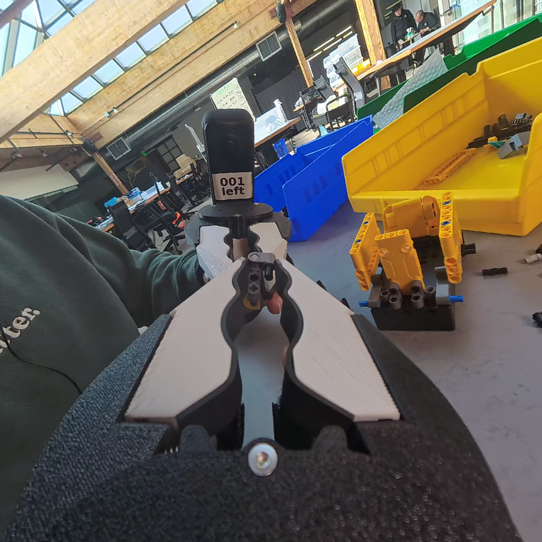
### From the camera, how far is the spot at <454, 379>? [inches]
~6.9 in.

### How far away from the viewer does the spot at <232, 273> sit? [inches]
~4.7 in.

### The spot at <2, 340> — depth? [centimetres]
~20.8 cm.

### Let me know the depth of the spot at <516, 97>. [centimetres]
~41.2 cm.

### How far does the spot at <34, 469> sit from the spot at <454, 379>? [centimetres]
~29.2 cm.

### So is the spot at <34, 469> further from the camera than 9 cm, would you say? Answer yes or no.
Yes.

